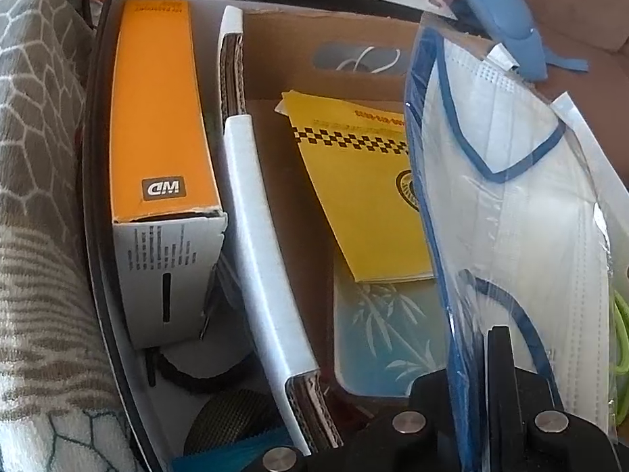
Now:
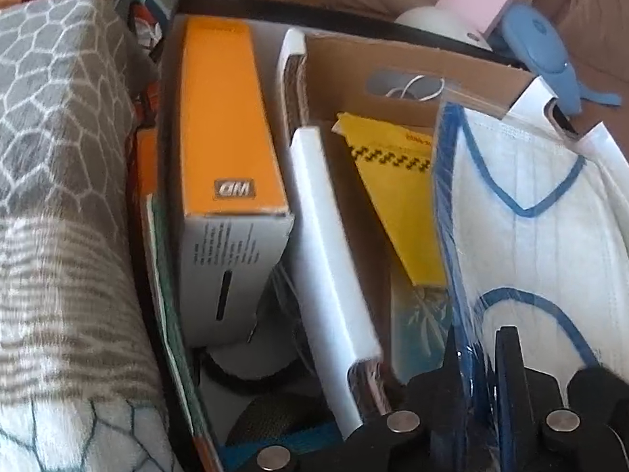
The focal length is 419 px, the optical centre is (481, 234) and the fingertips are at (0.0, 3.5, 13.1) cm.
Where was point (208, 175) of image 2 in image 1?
[137, 174]
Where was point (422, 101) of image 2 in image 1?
[374, 73]
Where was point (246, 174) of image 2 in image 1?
[176, 171]
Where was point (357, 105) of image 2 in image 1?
[303, 81]
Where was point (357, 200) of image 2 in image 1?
[299, 188]
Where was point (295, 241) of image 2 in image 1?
[230, 239]
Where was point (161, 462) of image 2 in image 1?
[124, 471]
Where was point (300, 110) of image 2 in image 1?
[237, 94]
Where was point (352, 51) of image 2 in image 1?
[299, 24]
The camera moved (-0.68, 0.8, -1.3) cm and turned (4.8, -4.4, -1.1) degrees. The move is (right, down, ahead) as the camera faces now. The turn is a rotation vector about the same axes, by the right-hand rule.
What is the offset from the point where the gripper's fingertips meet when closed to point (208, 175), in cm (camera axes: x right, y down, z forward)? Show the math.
Match in image 1: (137, 174)
Lens distortion: too large to triangulate
Depth by eye ≈ 11.9 cm
Right of the camera ≈ -9.2 cm
Down from the camera ≈ -2.0 cm
Offset = (right, down, depth) − fingertips = (-9.2, -2.0, 11.9) − (0.0, 3.5, 13.1) = (-9.2, -5.5, -1.2) cm
Between the fingers? no
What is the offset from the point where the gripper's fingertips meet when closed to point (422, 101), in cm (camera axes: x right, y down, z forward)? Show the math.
Match in image 1: (374, 73)
Lens distortion: too large to triangulate
Depth by eye ≈ 26.4 cm
Right of the camera ≈ -3.9 cm
Down from the camera ≈ -8.8 cm
Offset = (right, down, depth) − fingertips = (-3.9, -8.8, 26.4) − (0.0, 3.5, 13.1) = (-3.9, -12.3, 13.3) cm
Between the fingers? no
